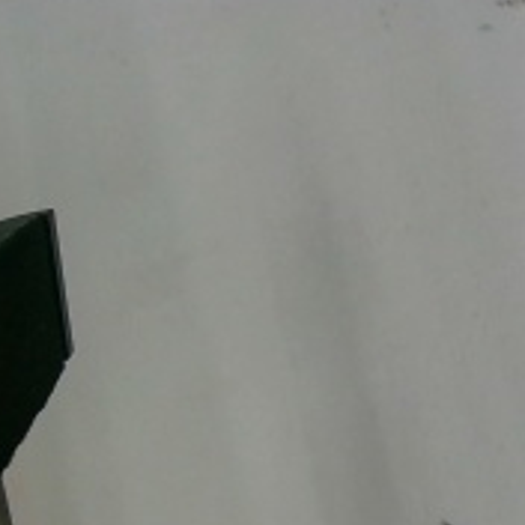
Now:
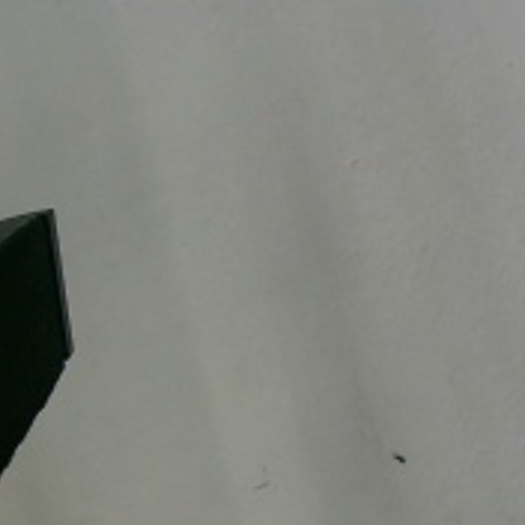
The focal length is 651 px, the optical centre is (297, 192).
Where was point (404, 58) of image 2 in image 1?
[457, 124]
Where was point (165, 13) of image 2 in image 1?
[226, 75]
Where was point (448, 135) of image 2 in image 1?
[500, 202]
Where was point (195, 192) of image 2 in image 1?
[250, 250]
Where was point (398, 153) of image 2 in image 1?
[450, 218]
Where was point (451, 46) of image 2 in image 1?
[504, 114]
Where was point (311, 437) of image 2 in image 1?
[359, 501]
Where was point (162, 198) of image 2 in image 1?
[217, 255]
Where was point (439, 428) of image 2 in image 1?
[489, 497]
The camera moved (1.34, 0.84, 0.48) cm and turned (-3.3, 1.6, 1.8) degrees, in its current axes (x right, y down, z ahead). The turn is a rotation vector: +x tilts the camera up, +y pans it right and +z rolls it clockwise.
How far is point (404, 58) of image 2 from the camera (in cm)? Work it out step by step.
Same point in image 1: (457, 124)
Lens distortion: small
With the camera's turn undone = (457, 124) rotated by (3.3, -1.6, -1.8) degrees = (436, 82)
Shift in x = 436 - 404 = 32 px
Pixels from centre = 436 - 297 = 139 px
Depth = (focal length × move right - pixels from centre × move ahead) / shift = (651 × 1.34 - 139 × 0.48) / 32 = (872.34 - 66.72) / 32 = 805.62 / 32 = 25.2 cm
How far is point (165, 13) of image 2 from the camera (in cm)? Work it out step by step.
Same point in image 1: (226, 75)
Lens distortion: small
With the camera's turn undone = (226, 75) rotated by (3.3, -1.6, -1.8) degrees = (202, 38)
Shift in x = 202 - 165 = 37 px
Pixels from centre = 202 - 297 = -95 px
Depth = (focal length × move right - pixels from centre × move ahead) / shift = (651 × 1.34 - (-95) × 0.48) / 37 = (872.34 - (-45.6)) / 37 = 917.94 / 37 = 24.8 cm
